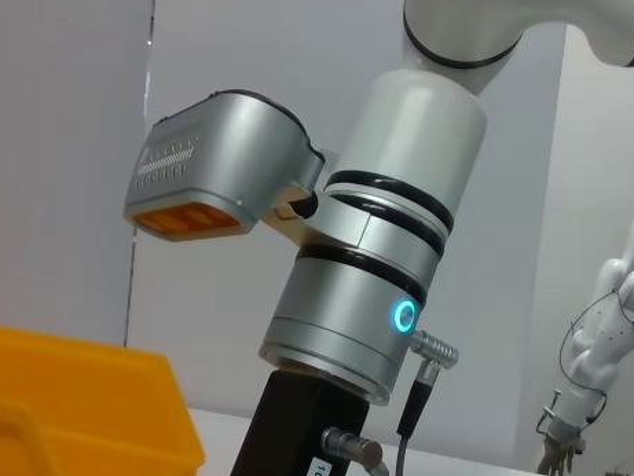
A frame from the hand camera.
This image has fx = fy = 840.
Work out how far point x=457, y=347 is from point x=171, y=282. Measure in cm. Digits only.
29.5
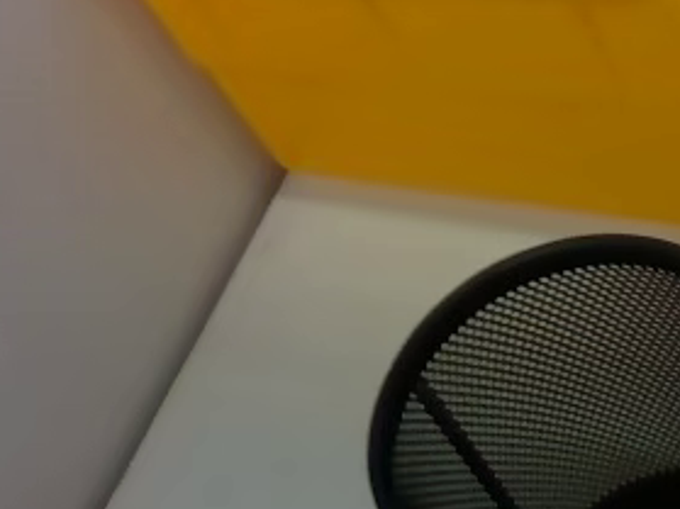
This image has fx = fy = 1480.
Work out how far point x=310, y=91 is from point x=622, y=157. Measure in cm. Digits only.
9.8
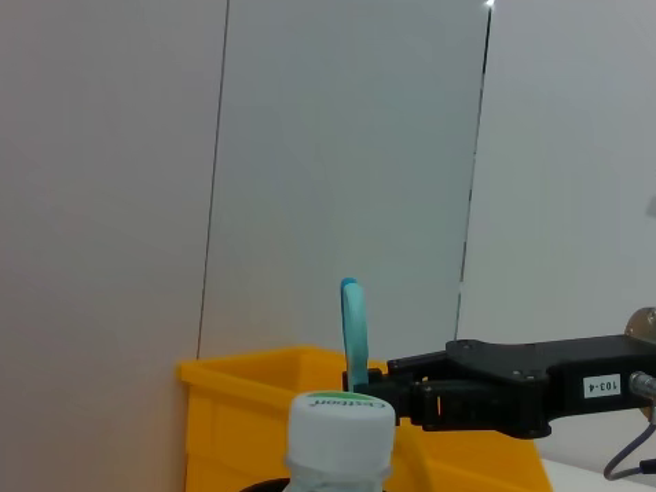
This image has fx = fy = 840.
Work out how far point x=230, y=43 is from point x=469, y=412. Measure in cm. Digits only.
31.0
